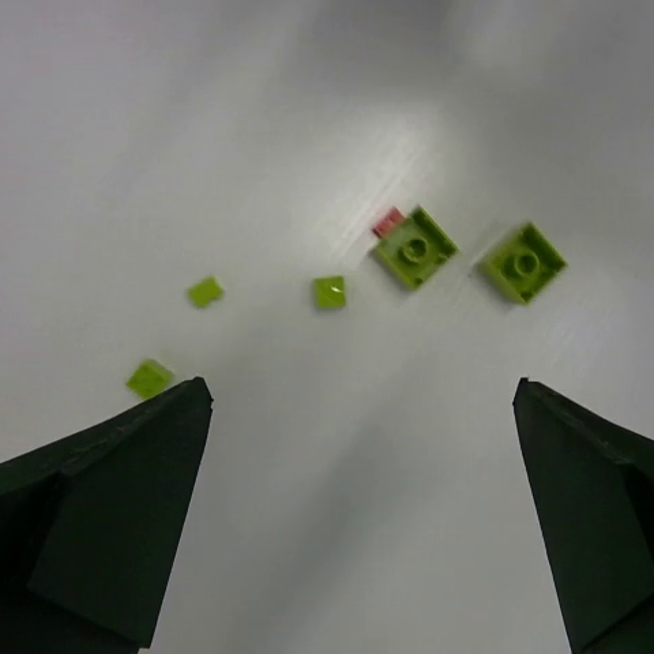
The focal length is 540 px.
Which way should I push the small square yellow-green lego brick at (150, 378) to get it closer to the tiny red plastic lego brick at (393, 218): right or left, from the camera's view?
right
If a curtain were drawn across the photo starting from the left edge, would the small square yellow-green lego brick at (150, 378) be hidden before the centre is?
yes
